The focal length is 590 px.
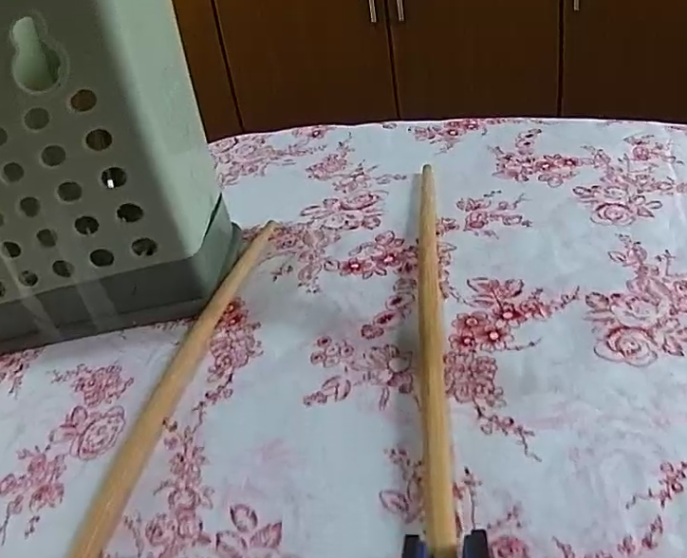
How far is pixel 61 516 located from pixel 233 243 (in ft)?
0.415

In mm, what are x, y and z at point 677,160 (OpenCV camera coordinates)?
(161, -68, 256)

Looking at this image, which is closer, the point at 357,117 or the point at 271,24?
the point at 271,24

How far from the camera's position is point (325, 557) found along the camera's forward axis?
12.5 centimetres

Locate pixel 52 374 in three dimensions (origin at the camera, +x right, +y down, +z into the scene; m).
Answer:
(-0.113, 0.030, 0.203)

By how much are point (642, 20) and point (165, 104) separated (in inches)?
51.20

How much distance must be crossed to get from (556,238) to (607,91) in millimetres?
1247

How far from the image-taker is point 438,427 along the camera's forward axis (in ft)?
0.484

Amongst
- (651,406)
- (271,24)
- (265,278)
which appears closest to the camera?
(651,406)

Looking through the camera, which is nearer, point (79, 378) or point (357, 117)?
point (79, 378)

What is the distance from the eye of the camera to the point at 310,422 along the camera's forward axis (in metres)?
0.160

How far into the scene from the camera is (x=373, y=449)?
149mm

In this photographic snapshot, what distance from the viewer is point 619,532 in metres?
0.114

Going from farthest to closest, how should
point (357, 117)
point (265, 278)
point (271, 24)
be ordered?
point (357, 117)
point (271, 24)
point (265, 278)

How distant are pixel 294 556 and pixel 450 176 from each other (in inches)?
7.34

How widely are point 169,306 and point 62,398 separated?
5.2cm

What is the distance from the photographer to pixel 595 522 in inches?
4.65

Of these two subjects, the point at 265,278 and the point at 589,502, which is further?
the point at 265,278

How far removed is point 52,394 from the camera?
19.4 centimetres

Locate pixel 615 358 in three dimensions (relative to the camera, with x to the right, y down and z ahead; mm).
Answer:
(80, 22, 159)

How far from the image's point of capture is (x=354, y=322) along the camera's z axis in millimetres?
192

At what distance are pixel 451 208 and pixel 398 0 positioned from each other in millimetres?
1120

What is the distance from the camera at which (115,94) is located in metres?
0.161
